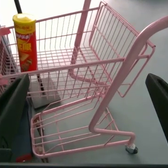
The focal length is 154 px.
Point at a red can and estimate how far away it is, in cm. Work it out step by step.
Location: (25, 43)
Endpoints: (16, 43), (36, 40)
Span in the image = sqrt((36 - 16)^2 + (43 - 40)^2) = 20 px
Actual span ≈ 6.2 cm
Distance = focal length * actual span / span in the image = 154 * 6.2 / 20 = 47.7 cm
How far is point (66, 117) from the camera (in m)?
1.101
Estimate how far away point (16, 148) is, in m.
0.874
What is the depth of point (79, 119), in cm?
111.8
